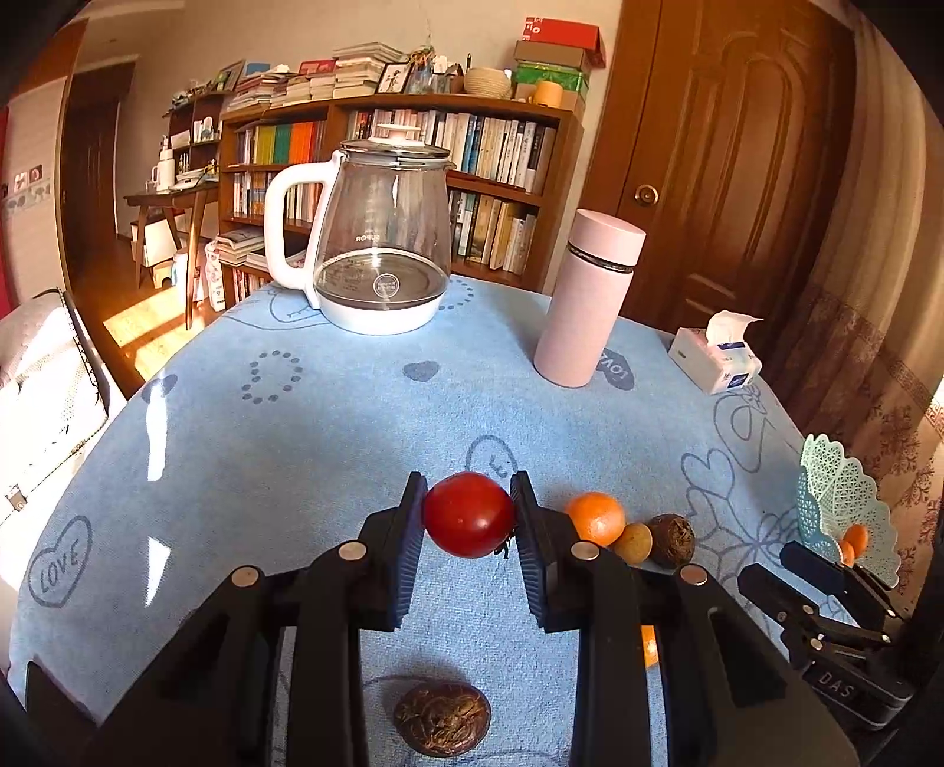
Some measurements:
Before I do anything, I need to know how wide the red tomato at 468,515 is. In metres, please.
approx. 0.029 metres
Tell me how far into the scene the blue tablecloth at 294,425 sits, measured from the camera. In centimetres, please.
approx. 24.0 centimetres
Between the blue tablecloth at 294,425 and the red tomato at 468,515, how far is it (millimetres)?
approx. 185 millimetres
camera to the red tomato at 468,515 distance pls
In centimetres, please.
approx. 10.4 centimetres
